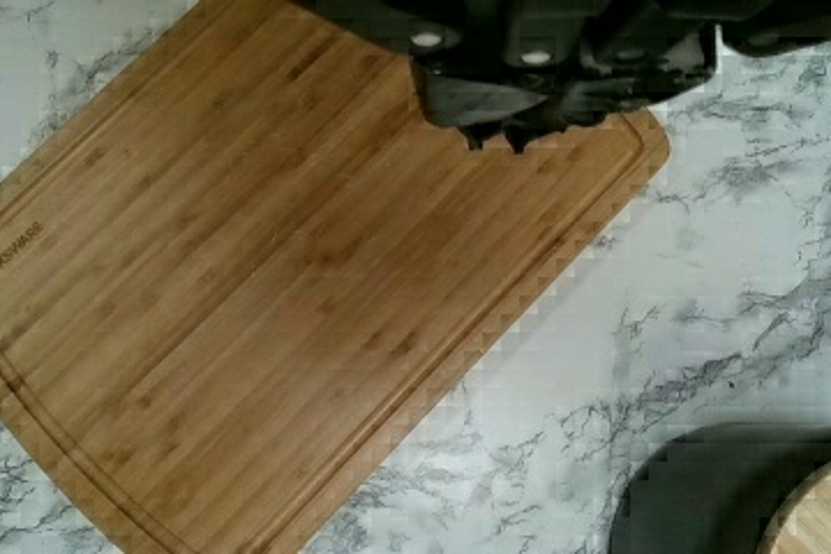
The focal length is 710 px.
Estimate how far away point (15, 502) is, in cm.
42.3
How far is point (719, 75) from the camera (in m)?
0.470
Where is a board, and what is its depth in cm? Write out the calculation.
Pixel: (255, 312)
Endpoints: (116, 79), (447, 391)
Size in pixels = sqrt((447 - 116)^2 + (391 - 79)^2) = 455 px
Actual size: about 29.6 cm
Distance = focal length * actual size / size in pixels = 710 * 29.6 / 455 = 46.2 cm
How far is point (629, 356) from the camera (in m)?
0.435
